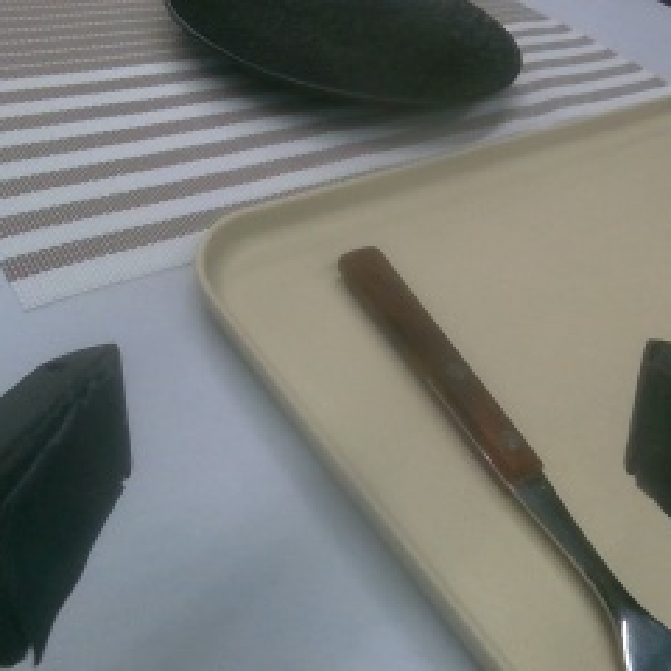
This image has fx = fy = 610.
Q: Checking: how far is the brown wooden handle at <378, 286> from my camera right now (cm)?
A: 21.4 centimeters.
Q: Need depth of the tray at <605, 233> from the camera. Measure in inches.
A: The depth is 11.0 inches.
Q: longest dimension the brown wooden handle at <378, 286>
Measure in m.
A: Somewhere around 0.097 meters.
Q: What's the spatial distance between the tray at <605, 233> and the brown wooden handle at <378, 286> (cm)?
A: They're about 13.2 centimeters apart.
